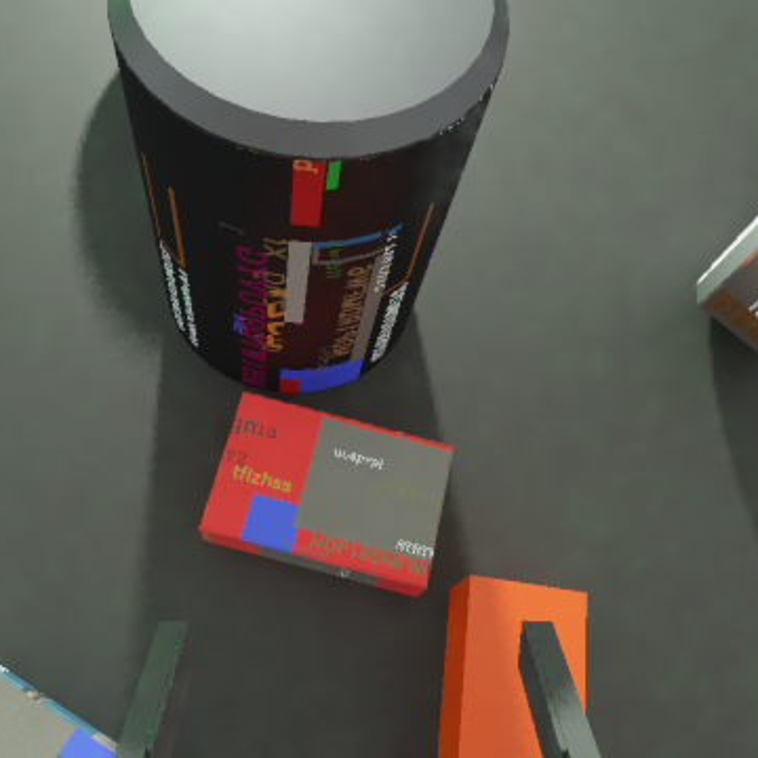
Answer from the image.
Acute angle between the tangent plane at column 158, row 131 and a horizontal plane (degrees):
90
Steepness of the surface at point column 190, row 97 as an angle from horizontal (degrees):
44
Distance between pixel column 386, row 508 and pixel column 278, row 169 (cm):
9.9
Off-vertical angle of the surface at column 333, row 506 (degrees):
90
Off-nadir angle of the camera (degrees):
25
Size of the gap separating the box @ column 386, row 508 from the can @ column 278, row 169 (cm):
0.5
